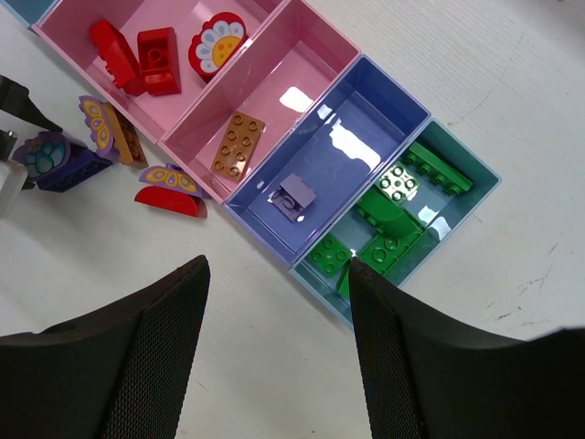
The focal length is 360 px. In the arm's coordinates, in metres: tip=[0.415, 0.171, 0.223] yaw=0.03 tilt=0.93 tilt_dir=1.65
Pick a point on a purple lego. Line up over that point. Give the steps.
Purple lego: at (293, 197)
Spot straight below the gripper: (296, 251)
Error right in the image ~ -0.004 m
Error up in the image ~ 0.047 m
Image right, in the arm's axes = (cos(yaw), sin(yaw)) = (cos(0.03), sin(0.03)) = (1.000, 0.030)
Image up, in the arm's axes = (-sin(yaw), cos(yaw)) = (-0.030, 1.000)
Move = error right * image right + error up * image up = -0.004 * (1.000, 0.030) + 0.047 * (-0.030, 1.000) = (-0.005, 0.047) m
Goal = tip + move = (0.415, 0.171) + (-0.005, 0.047) = (0.410, 0.218) m
Length of the move = sqrt((-0.005)**2 + 0.047**2) = 0.047 m
Lined up before moving (within 0.02 m)? 0.047 >= 0.02, so no
